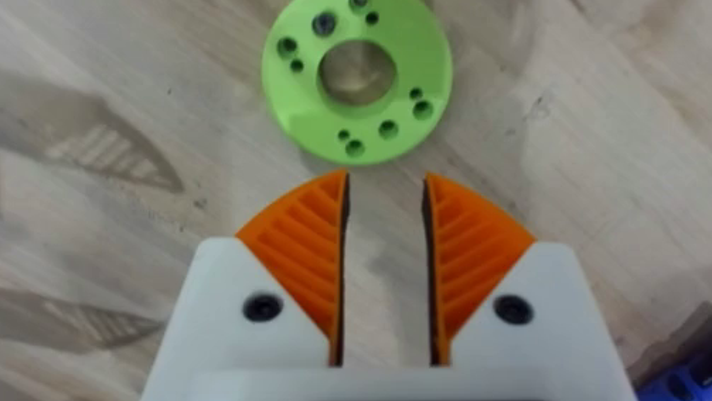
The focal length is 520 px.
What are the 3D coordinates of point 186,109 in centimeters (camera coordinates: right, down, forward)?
(-8.7, -4.7, 26.6)

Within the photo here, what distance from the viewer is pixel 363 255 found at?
309 millimetres

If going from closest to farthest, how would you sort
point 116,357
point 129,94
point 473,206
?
1. point 473,206
2. point 129,94
3. point 116,357

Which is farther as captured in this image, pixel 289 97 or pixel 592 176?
pixel 592 176

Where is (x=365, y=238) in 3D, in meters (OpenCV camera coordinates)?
(0.006, 0.022, 0.303)

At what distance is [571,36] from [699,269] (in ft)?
0.573

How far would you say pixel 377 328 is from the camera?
13.26 inches

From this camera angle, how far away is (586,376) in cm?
11.2

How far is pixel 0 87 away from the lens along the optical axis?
0.862 feet

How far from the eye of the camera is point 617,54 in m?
0.247

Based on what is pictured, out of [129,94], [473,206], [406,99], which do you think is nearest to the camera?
[473,206]

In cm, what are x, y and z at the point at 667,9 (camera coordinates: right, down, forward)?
(14.8, -9.1, 23.6)

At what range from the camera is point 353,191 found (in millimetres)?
289

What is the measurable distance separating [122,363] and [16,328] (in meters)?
0.069

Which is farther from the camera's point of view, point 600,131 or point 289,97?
point 600,131

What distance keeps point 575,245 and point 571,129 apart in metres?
0.075

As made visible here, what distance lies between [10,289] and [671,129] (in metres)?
0.394

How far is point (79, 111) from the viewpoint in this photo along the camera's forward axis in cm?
26.8

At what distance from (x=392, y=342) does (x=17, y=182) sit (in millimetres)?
239

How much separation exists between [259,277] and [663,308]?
0.937 feet

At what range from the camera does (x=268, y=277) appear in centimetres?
15.2

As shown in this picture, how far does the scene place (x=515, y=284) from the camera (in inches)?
5.49

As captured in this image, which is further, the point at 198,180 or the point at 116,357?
the point at 116,357
